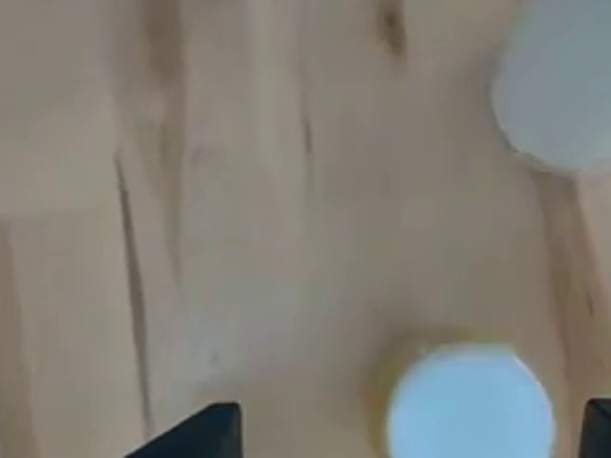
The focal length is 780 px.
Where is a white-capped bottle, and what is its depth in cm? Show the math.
Position in the image: (468, 428)
Edge pixels: (373, 426), (554, 426)
Size in the image = 554 − 373 = 181 px
Physical size ≈ 2.9 cm
Distance from the camera = focal length × physical size ÷ size in the image = 780 × 2.9 ÷ 181 = 12.5 cm
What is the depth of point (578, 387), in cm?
22.2
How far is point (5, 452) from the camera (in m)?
0.223
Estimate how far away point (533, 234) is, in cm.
22.3
